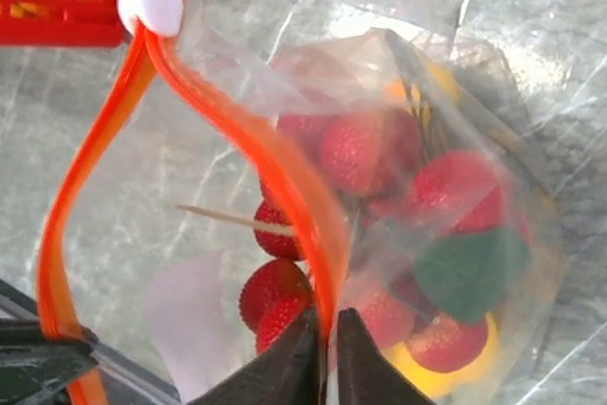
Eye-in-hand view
Q: The white slider, left of the hand or right of it?
A: Left
Q: Estimate the camera's range to the white slider.
A: ~15.6 cm
